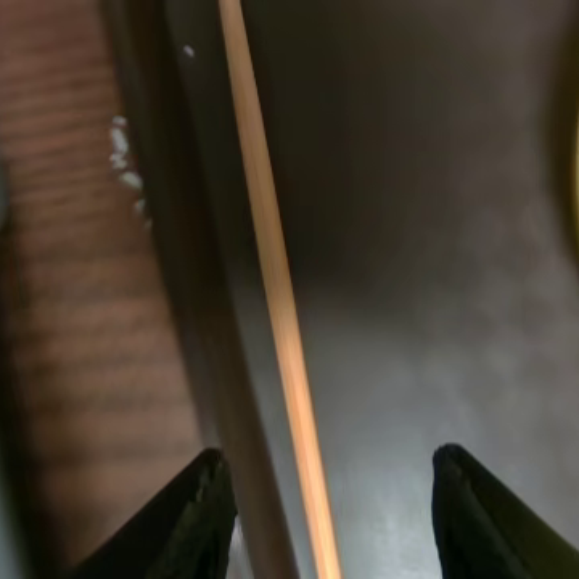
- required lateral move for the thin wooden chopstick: Left
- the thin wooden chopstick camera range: 140 mm
